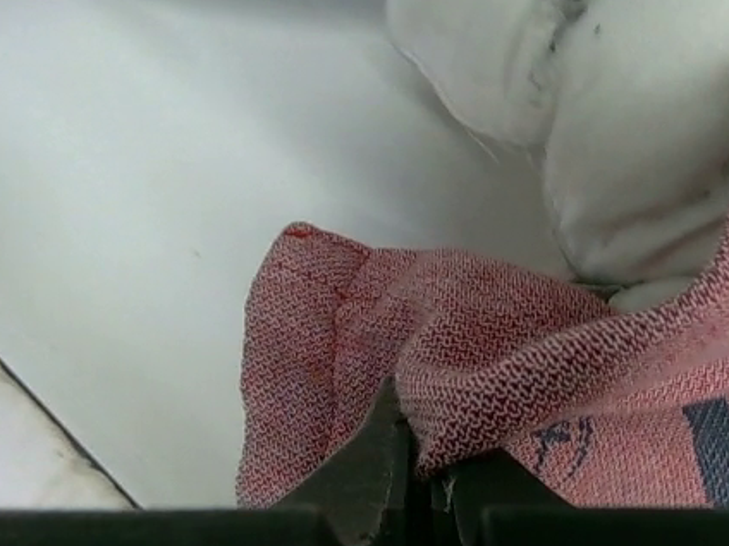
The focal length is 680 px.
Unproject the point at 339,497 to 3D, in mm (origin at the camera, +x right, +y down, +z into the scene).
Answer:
(-3, 27, 82)

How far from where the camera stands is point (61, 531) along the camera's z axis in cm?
3.5

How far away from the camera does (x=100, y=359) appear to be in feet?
1.071

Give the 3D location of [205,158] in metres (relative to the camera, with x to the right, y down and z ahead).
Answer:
(-0.070, -0.050, 0.305)

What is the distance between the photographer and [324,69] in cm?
28.7

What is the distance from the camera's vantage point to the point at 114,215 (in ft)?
1.048

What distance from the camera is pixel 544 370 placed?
0.102 metres

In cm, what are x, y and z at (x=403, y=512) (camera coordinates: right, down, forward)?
(0.4, 2.8, 7.8)

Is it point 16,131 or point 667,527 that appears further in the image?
point 16,131

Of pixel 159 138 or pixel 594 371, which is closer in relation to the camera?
pixel 594 371

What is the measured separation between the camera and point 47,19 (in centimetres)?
32.1

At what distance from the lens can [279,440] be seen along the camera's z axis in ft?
0.516

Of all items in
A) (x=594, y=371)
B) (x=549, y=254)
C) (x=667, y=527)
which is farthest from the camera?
(x=549, y=254)

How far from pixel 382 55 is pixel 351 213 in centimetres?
6.6

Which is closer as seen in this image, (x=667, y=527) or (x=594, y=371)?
(x=667, y=527)

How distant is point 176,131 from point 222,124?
23mm

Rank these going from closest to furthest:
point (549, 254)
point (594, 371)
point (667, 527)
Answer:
point (667, 527)
point (594, 371)
point (549, 254)

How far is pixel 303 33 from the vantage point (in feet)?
0.945

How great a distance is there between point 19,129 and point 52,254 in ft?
0.198

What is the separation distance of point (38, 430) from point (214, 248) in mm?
127

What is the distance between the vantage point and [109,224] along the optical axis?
0.320 meters

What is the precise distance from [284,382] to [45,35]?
0.796 ft

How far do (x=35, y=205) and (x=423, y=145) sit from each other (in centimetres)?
18.7
